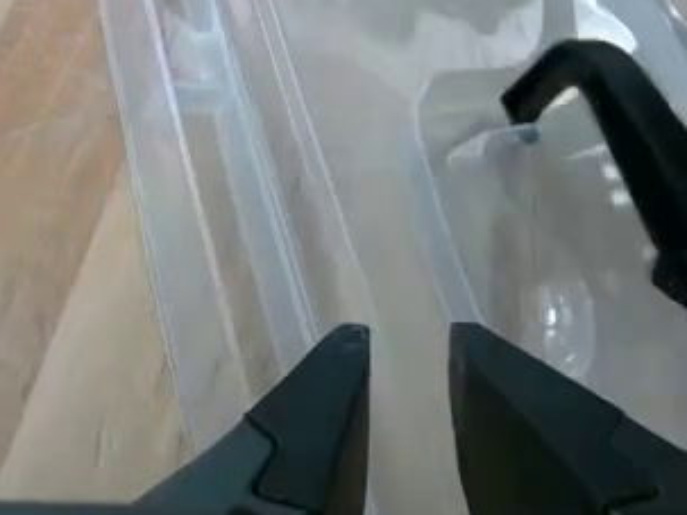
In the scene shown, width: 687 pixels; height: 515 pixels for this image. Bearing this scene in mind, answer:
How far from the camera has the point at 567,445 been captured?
0.068 metres

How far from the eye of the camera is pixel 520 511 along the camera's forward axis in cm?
7.6

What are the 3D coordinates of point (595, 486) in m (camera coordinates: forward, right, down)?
(0.061, 0.021, 0.019)

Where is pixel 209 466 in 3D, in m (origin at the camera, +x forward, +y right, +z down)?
(0.064, -0.012, 0.018)

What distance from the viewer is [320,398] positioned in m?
0.079

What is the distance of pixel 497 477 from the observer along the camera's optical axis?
83 mm

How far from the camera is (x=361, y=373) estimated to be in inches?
3.48

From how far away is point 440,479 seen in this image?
5.94 inches

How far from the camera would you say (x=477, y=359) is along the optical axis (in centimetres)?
9.1

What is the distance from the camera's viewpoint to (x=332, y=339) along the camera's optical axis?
0.327ft

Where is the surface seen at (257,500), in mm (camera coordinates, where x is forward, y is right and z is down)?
(58, -7, 19)

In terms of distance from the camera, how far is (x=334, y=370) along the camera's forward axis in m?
0.087
